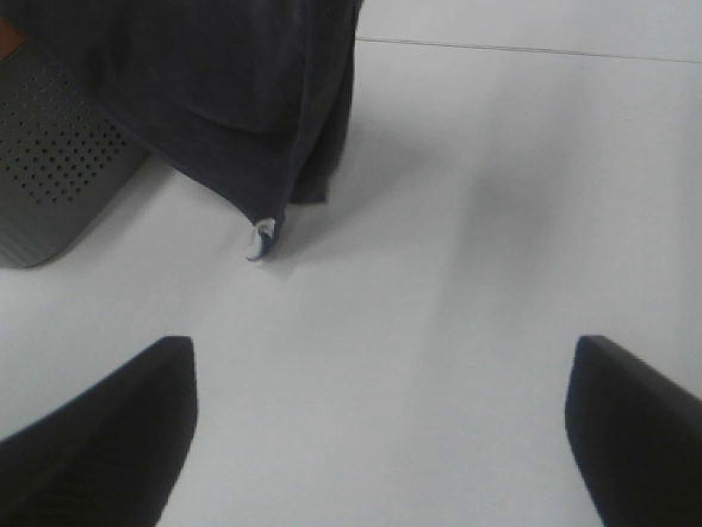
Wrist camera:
- What is the remaining forward travel for the fingers to reach the towel at pixel (237, 91) in centimetres?
= 36.6
- Which direction and how far sideways to align the fingertips with the towel at pixel (237, 91) in centimetres?
= 10.3 to the left
- For the towel at pixel (237, 91), give the up-or-down offset from the gripper's boresight in the wrist image. Use centimetres.
= 0.4 up
